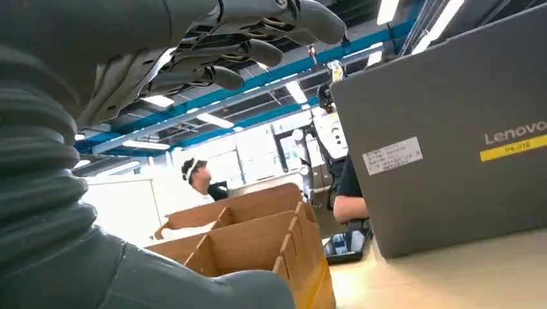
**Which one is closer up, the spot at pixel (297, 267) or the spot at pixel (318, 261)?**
the spot at pixel (297, 267)

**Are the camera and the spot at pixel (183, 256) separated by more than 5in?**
yes

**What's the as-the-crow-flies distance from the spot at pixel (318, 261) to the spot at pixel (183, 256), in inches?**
5.5in

